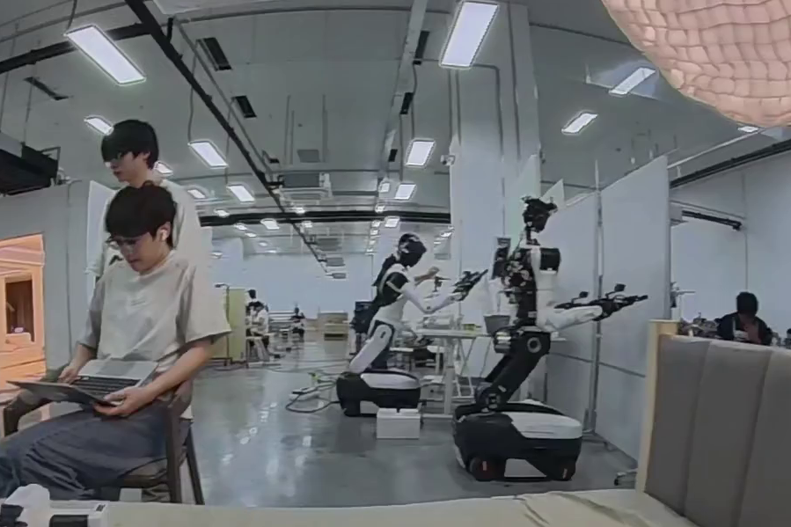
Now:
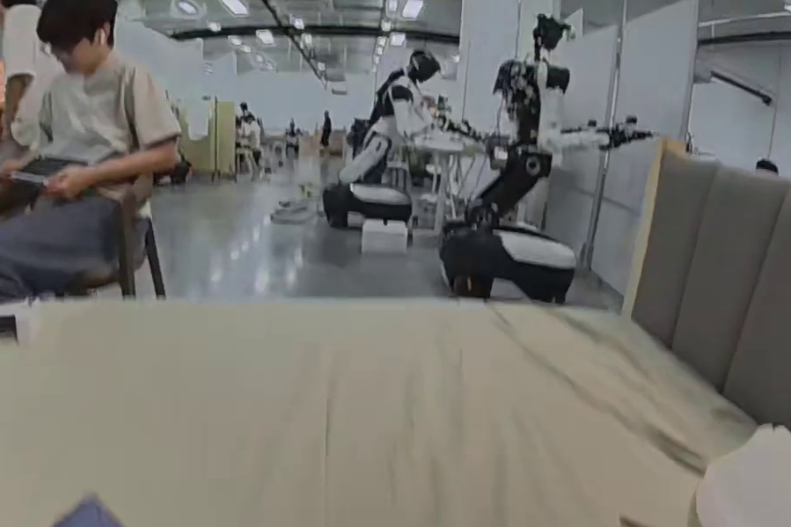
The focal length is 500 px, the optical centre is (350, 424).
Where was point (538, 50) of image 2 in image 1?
[529, 232]
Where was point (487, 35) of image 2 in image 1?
[476, 212]
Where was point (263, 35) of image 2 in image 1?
[268, 222]
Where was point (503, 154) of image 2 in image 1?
[506, 337]
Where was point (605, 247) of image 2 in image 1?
[607, 410]
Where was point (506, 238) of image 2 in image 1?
[515, 418]
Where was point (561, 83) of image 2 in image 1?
[553, 263]
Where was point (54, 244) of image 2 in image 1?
[107, 442]
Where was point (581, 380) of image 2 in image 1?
out of view
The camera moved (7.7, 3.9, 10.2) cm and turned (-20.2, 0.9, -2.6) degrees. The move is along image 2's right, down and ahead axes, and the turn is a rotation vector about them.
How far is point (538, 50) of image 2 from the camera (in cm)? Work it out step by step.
In image 1: (529, 232)
Lens distortion: too large to triangulate
Depth ≈ 191.0 cm
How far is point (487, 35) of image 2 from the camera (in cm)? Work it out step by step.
In image 1: (476, 212)
Lens distortion: too large to triangulate
Depth ≈ 425.5 cm
